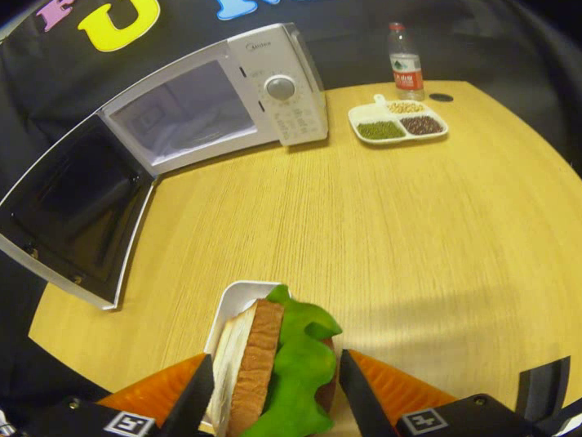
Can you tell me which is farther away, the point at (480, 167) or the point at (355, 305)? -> The point at (480, 167)
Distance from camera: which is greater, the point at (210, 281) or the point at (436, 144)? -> The point at (436, 144)
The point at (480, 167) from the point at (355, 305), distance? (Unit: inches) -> Approximately 11.3 inches
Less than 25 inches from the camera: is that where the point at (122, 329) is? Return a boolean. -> True
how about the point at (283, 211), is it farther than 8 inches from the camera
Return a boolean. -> True
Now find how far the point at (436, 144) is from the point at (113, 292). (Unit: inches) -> Approximately 21.9 inches
